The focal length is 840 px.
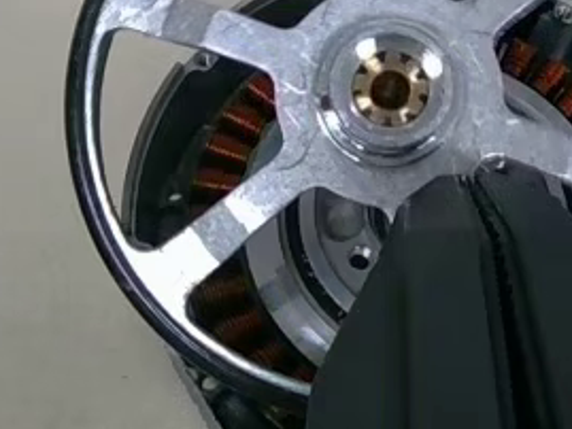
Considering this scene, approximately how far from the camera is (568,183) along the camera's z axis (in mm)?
105

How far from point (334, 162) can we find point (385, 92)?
0.41 inches

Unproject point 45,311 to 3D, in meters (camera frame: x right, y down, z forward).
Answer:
(-0.040, 0.016, 0.150)

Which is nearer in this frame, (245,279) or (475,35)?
(475,35)

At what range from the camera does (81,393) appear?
0.146m

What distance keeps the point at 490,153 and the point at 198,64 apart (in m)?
0.056

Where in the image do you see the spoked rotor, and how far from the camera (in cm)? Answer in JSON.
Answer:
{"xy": [381, 90], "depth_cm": 9.8}

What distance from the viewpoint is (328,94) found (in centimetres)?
10.0

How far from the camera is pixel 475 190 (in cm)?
8.7

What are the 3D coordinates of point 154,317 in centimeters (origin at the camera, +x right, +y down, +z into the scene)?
(-1.6, 1.3, 11.1)

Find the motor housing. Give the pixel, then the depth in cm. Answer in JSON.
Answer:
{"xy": [247, 147], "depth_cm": 13.8}

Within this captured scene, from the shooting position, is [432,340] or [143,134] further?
[143,134]

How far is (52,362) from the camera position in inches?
5.81

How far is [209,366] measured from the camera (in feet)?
0.374

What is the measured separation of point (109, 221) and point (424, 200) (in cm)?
4.3

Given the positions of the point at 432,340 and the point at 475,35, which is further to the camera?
the point at 475,35

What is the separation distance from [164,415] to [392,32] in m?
0.079

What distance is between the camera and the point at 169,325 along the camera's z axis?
0.366 feet

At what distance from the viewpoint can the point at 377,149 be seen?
99 mm
